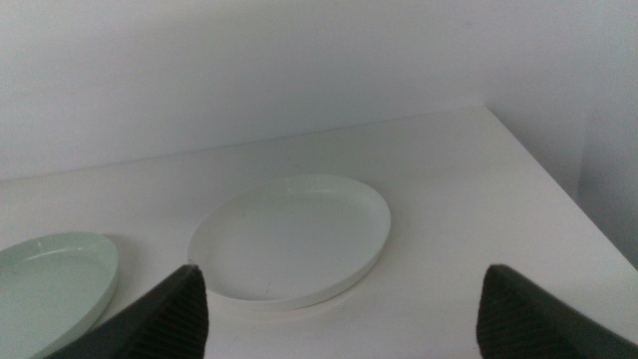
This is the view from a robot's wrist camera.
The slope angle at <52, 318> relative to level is 0 degrees.
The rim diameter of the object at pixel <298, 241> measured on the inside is 179mm.
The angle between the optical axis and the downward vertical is 62 degrees.
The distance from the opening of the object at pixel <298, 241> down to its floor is 14mm.
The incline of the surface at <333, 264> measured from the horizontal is 0 degrees.
